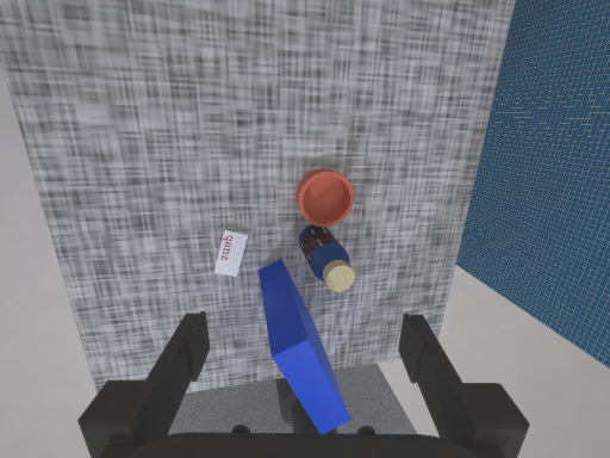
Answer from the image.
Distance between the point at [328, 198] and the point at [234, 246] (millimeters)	130 mm
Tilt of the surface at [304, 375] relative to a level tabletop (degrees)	0 deg
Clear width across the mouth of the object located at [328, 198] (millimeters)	58 mm
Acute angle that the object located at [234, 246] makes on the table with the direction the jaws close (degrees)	72 deg
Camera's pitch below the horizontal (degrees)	66 deg
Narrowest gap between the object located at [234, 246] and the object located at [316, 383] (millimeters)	25 mm
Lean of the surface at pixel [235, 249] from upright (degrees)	90 deg
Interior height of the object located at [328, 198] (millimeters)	23 mm
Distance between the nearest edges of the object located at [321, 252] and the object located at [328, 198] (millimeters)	5 mm
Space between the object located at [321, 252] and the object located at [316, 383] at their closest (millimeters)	29 mm
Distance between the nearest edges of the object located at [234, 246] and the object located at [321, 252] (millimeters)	65 mm
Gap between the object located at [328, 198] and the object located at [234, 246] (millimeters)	69 mm
